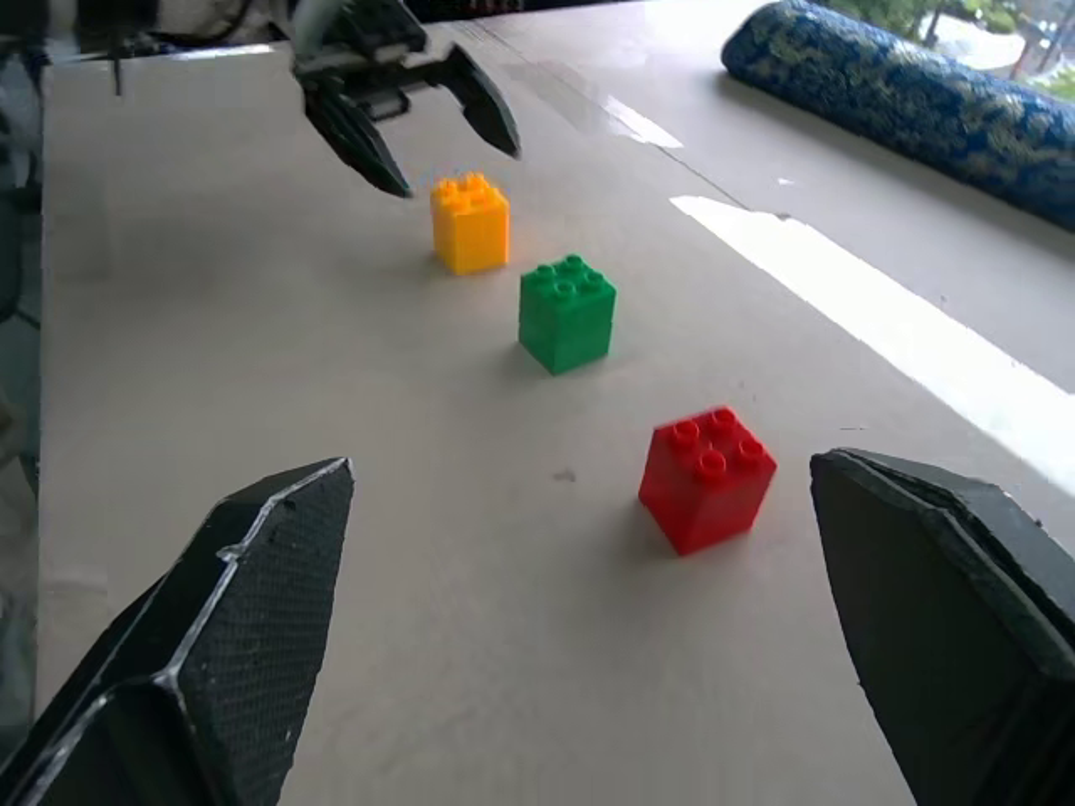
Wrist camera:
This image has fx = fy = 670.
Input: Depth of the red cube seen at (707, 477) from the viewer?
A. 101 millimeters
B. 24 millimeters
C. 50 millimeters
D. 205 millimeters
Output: D
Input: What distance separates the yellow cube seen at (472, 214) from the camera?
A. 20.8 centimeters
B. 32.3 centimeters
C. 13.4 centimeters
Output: B
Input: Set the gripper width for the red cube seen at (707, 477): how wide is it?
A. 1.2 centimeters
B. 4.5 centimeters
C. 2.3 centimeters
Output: B
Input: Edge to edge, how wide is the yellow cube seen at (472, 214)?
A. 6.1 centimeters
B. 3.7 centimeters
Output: B
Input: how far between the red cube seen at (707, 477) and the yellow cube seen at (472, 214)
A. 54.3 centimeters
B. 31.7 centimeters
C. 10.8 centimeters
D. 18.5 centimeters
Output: D
